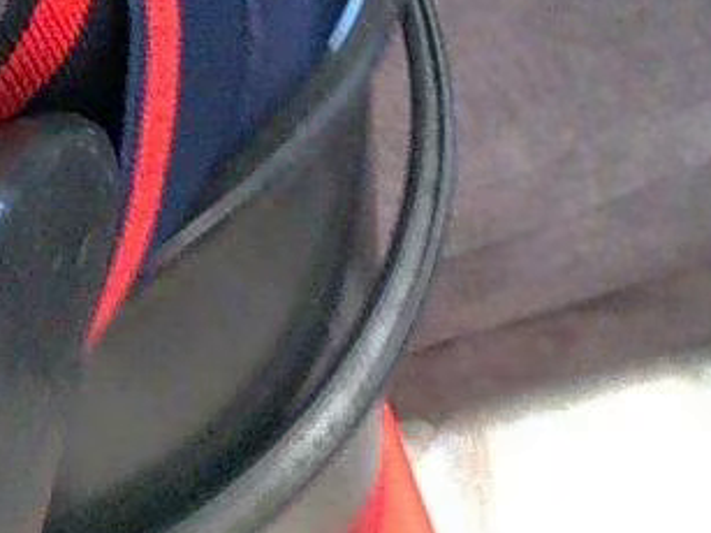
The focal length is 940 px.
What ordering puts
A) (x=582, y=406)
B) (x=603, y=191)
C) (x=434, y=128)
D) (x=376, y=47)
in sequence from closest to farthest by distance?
(x=376, y=47) → (x=434, y=128) → (x=603, y=191) → (x=582, y=406)

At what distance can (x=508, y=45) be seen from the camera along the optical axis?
69.8 centimetres

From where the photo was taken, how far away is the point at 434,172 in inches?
9.65

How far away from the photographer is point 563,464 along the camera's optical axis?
948 millimetres

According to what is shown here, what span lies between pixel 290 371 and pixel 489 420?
78.3 cm

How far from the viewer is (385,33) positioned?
0.670 feet

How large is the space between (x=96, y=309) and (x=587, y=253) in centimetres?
64.8

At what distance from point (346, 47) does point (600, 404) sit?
849mm

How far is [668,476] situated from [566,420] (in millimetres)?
105

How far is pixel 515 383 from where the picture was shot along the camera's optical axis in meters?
0.857

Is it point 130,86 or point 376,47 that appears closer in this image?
point 130,86

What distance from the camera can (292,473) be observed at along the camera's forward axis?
226 millimetres

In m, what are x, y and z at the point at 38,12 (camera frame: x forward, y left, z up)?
(0.080, 0.028, 0.023)

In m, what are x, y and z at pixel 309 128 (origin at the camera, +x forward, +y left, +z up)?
(0.178, 0.009, 0.026)

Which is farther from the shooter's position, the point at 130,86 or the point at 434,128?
the point at 434,128

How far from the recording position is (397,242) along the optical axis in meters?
0.241

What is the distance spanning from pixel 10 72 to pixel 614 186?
2.081 feet

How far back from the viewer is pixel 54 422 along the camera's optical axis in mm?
81

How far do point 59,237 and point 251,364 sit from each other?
141 millimetres

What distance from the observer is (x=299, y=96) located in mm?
187

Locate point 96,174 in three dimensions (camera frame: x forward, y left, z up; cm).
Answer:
(8.5, 2.4, 0.8)

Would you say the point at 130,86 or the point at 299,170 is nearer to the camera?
the point at 130,86

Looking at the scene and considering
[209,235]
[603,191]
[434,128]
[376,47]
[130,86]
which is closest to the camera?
[130,86]
